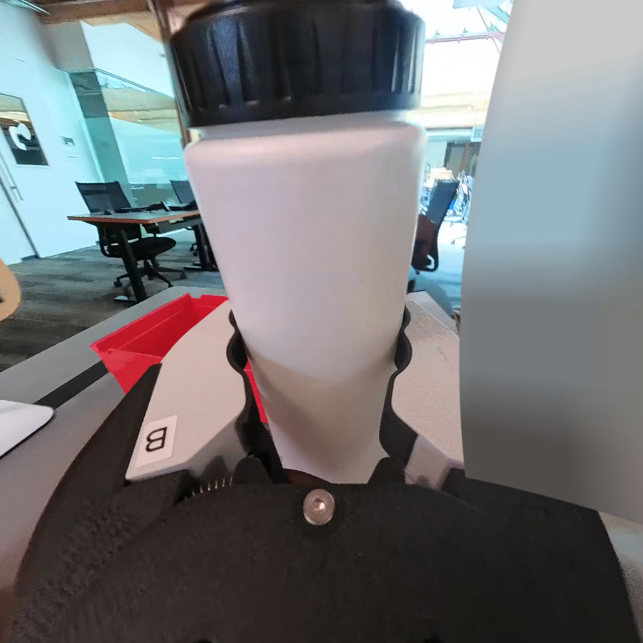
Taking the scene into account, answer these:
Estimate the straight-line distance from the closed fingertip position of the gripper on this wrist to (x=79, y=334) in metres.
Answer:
0.726

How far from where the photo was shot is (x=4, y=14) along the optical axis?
3315 millimetres

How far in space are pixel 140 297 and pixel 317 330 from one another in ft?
9.507

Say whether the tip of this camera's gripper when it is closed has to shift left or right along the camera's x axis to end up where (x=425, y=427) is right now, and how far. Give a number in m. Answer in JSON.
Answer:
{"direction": "right", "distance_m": 0.026}

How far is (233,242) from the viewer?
7.3cm

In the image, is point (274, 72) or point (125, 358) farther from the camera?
point (125, 358)

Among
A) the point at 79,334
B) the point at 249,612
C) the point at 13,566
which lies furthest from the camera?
the point at 79,334

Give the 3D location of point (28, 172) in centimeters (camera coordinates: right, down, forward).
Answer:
(-399.3, -202.3, 367.4)

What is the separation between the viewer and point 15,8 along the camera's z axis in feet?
11.177

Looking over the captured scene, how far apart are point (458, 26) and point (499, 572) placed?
20.902ft

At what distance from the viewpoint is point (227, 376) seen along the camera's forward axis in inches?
3.26

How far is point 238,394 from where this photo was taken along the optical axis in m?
0.077

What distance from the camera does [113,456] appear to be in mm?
62

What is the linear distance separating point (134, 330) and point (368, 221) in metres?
0.497

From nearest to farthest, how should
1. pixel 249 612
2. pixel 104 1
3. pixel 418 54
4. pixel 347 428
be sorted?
pixel 249 612, pixel 418 54, pixel 347 428, pixel 104 1

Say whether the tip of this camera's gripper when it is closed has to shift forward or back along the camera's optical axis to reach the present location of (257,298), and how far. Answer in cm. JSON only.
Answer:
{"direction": "back", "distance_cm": 6.2}

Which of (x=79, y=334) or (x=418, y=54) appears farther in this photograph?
(x=79, y=334)

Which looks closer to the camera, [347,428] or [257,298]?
[257,298]

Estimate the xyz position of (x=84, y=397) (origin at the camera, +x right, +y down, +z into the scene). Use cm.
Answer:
(-38.2, 12.2, 43.4)

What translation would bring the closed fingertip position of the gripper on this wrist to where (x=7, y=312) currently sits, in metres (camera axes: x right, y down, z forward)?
(-0.415, -0.003, 0.213)

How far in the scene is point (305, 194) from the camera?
62 mm

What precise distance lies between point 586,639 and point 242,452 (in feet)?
0.220

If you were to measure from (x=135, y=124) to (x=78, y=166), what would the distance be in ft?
3.839

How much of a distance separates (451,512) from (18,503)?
457 millimetres

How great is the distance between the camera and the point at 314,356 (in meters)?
0.090

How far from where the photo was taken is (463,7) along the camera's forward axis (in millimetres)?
2910

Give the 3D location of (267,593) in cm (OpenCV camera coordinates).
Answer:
(-0.8, 4.0, 4.0)
